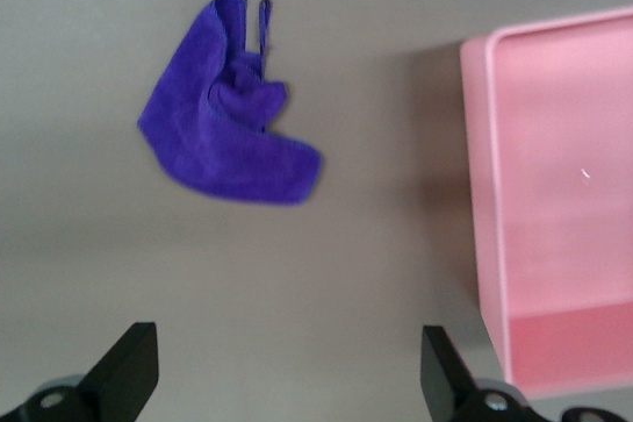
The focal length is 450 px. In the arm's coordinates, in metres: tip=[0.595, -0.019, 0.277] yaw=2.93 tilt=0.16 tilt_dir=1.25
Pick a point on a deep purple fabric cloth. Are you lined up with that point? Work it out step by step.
Deep purple fabric cloth: pixel (228, 122)
Going straight down, the gripper lands at: (313, 154)
Error right in the image: about -0.072 m
Error up in the image: about 0.038 m
Image right, in the arm's axes = (cos(yaw), sin(yaw)) = (cos(2.93), sin(2.93)) = (-0.978, 0.210)
Image up, in the arm's axes = (-sin(yaw), cos(yaw)) = (-0.210, -0.978)
Move = error right * image right + error up * image up = -0.072 * (-0.978, 0.210) + 0.038 * (-0.210, -0.978) = (0.062, -0.052) m
New position = tip + move = (0.595, -0.019) + (0.062, -0.052) = (0.657, -0.071) m
Distance to move = sqrt(0.062^2 + (-0.052)^2) = 0.081 m
Lined up (within 0.02 m)? 0.081 >= 0.02, so no
